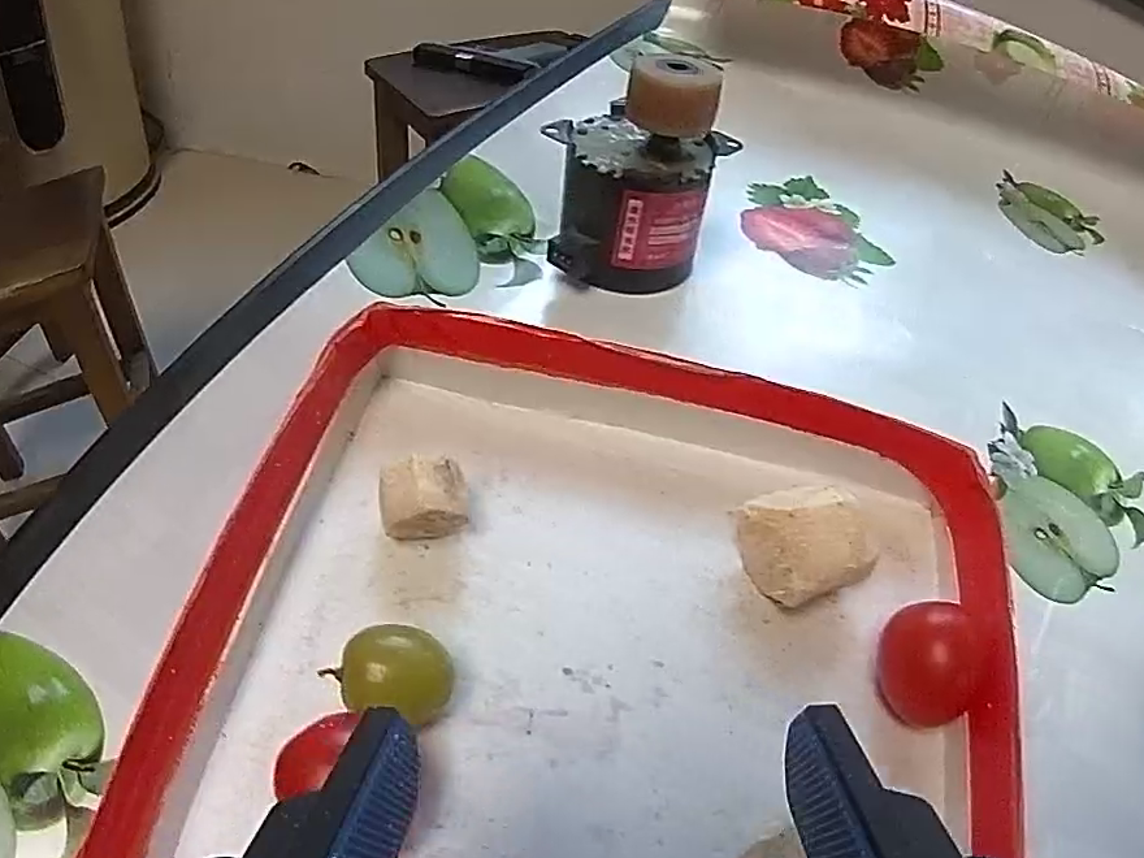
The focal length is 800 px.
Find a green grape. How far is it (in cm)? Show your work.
Location: (397, 670)
Opposite edges: (342, 658), (452, 684)
Span in pixels = √((452 - 342)² + (684 - 658)²) = 113 px
Physical span ≈ 2.7 cm
Depth = focal length · physical span / span in pixels = 800 · 2.7 / 113 = 19.1 cm
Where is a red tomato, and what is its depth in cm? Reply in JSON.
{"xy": [932, 646], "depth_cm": 19.6}
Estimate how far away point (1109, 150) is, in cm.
45.5
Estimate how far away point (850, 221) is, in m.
0.371
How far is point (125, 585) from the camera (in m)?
0.192
